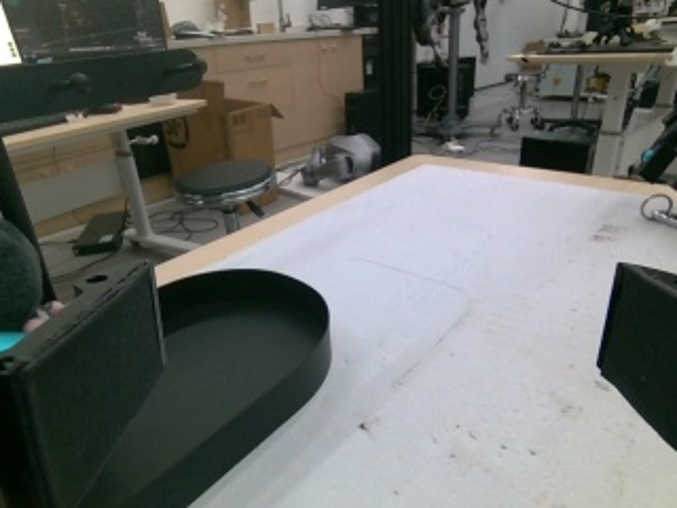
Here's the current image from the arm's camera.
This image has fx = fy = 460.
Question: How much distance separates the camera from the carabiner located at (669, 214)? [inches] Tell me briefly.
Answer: In camera coordinates, the carabiner located at (669, 214) has a depth of 19.0 inches.

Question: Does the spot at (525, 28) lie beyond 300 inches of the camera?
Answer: No

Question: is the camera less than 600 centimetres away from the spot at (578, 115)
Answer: Yes

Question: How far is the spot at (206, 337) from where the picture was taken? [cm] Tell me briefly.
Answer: Looking through the camera, the spot at (206, 337) is about 34.0 centimetres away.

